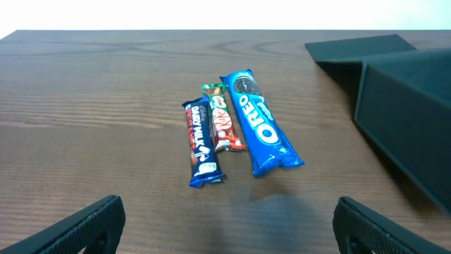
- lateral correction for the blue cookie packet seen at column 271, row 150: right
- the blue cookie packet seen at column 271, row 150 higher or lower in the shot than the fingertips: higher
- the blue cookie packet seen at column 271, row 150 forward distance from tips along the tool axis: 14.6 cm
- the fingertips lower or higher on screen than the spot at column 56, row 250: higher
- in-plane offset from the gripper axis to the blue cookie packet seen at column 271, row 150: 5.0 cm right, 6.2 cm down
